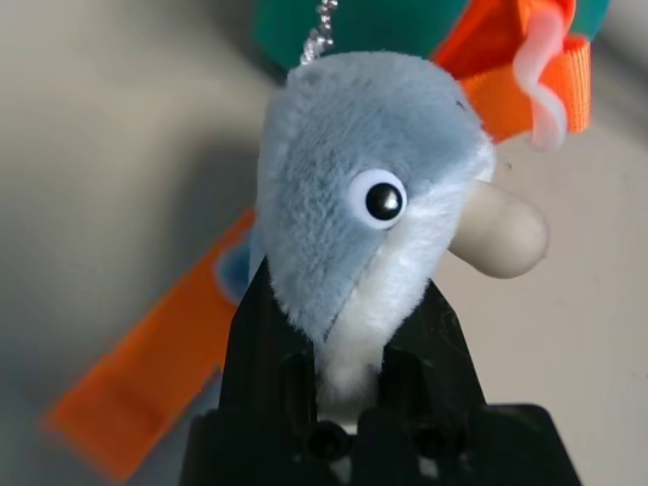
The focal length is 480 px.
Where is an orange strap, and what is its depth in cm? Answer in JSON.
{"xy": [116, 414], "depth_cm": 12.2}
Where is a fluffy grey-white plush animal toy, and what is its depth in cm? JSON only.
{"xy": [378, 156], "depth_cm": 7.9}
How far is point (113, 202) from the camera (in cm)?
14.1
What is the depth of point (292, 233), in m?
0.083
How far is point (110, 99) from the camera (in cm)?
15.0
